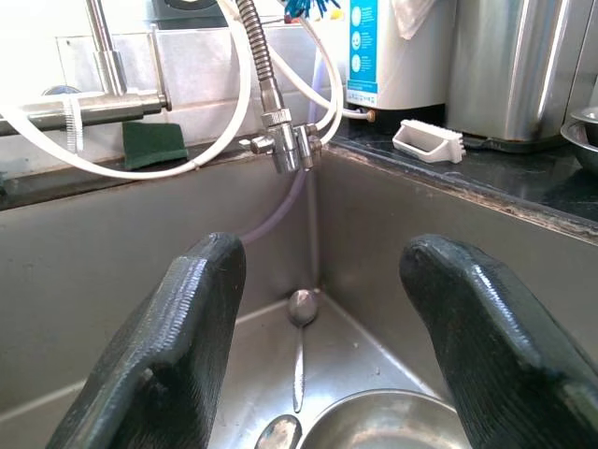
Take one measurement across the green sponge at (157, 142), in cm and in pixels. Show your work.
Physical size ≈ 6.2 cm
Opposite edges: (123, 146), (183, 140)
Size in the image = √((183 − 123)² + (146 − 140)²) = 60 px
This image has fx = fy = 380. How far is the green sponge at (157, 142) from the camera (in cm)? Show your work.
Depth = focal length × physical size / size in the image = 380 × 6.2 / 60 = 39.3 cm
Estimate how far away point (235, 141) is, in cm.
44.7
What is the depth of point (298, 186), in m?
0.46
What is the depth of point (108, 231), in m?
0.37
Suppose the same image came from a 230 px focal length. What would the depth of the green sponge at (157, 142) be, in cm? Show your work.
Depth = focal length × physical size / size in the image = 230 × 6.2 / 60 = 23.8 cm
